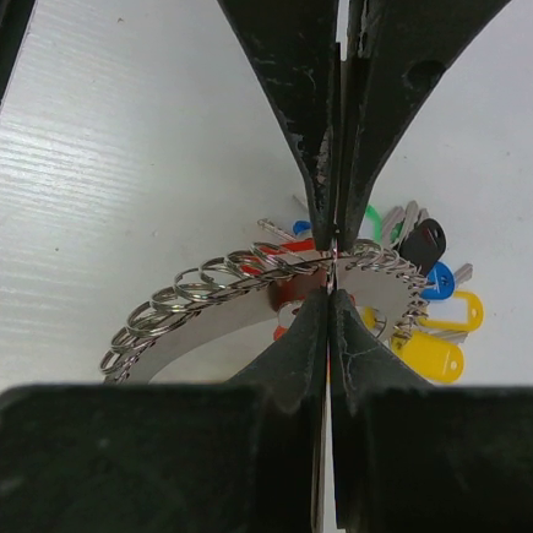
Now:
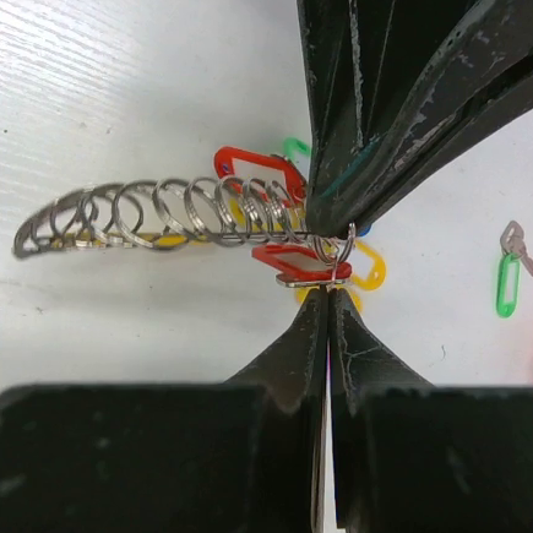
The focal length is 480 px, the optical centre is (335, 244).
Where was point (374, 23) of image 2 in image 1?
moved
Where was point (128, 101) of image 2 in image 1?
[169, 202]
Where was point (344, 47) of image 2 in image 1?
moved
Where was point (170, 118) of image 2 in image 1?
[212, 212]
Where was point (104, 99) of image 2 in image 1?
[147, 205]
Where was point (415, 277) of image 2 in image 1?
[493, 340]
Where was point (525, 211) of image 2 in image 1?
out of view
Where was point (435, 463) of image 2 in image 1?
on the gripper
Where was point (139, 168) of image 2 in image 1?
[186, 266]
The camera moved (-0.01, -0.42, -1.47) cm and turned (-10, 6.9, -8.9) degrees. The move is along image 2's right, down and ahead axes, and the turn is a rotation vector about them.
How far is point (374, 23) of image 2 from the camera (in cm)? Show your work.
In image 1: it moved, so can't triangulate
Depth by eye ≈ 11.9 cm
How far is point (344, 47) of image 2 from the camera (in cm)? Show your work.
In image 1: it moved, so can't triangulate
Depth by eye ≈ 13.5 cm
